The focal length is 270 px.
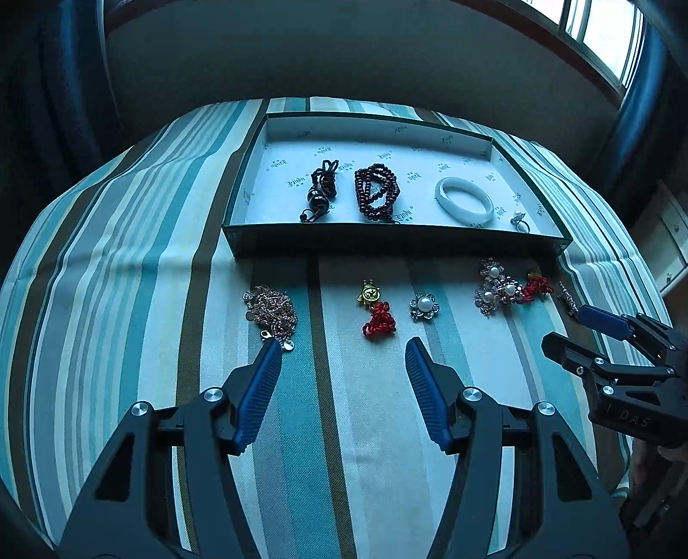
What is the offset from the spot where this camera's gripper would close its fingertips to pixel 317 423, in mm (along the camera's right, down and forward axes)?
(-14, 47, 2)

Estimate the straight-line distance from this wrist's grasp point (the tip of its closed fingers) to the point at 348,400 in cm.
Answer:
3.7

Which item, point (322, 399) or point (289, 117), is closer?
point (322, 399)

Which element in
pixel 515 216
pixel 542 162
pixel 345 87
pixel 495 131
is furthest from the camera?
pixel 345 87

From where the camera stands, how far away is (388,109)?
1.404 feet

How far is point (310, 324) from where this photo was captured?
167mm

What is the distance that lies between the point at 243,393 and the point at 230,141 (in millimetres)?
371

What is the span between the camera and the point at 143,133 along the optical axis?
1.937 feet

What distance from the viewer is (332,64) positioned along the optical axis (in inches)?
21.65

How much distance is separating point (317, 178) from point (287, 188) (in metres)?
0.03

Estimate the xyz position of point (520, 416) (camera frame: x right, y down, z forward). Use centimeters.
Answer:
(6.0, 4.7, 6.6)

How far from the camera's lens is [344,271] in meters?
0.19

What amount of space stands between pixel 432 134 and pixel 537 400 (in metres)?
0.34

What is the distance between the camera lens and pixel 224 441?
60 mm

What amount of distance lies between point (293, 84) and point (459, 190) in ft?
2.02

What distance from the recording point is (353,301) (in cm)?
17.9

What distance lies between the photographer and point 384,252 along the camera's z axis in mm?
198

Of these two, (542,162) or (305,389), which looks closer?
(305,389)

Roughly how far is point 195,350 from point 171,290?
0.05 m

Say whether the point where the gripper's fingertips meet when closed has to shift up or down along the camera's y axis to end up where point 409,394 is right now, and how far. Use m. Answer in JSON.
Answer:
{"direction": "down", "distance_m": 0.036}

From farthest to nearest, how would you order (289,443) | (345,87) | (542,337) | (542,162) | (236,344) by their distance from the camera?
(345,87)
(542,162)
(542,337)
(236,344)
(289,443)

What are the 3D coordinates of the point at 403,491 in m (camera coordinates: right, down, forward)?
(0.034, 0.120, 0.110)

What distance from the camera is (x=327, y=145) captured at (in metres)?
0.29

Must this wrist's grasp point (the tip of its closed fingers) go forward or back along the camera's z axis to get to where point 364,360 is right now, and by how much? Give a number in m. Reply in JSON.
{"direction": "forward", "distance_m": 0.026}

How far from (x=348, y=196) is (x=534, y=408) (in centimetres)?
22.1

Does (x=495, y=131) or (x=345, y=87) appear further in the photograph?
(x=345, y=87)

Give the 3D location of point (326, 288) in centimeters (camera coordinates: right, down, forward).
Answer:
(-1.2, 0.7, 18.2)
